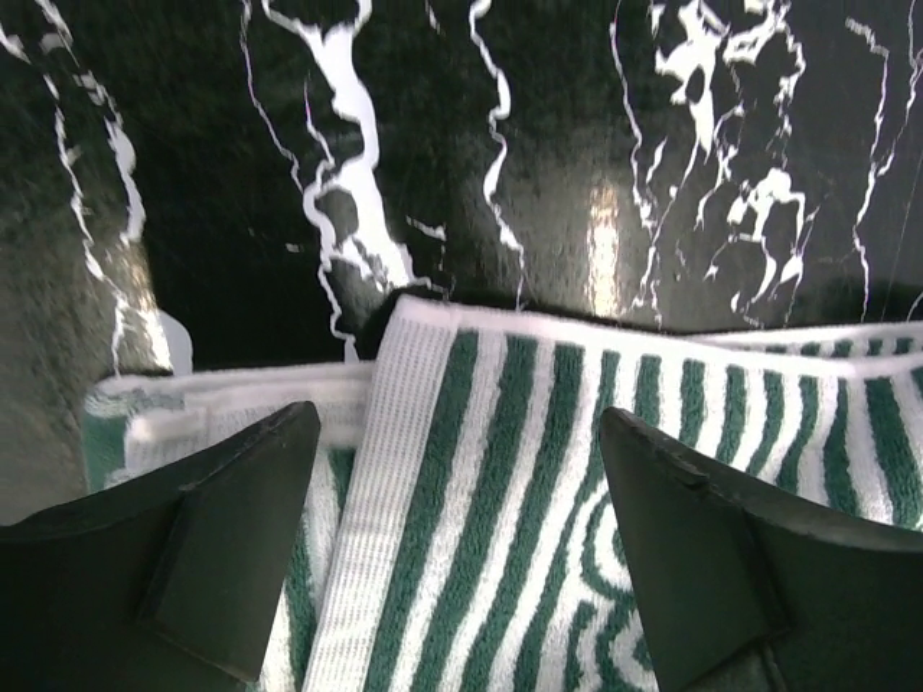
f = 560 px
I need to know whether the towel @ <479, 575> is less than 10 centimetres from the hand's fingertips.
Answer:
Yes.
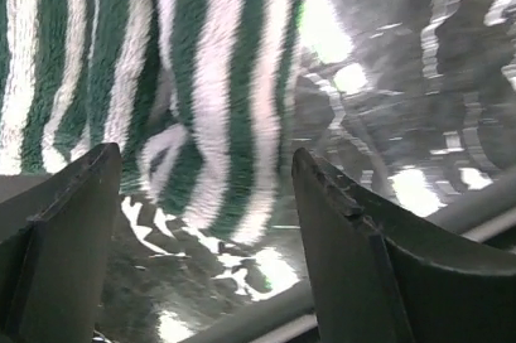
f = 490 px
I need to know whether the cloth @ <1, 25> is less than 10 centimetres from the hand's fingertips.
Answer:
Yes.
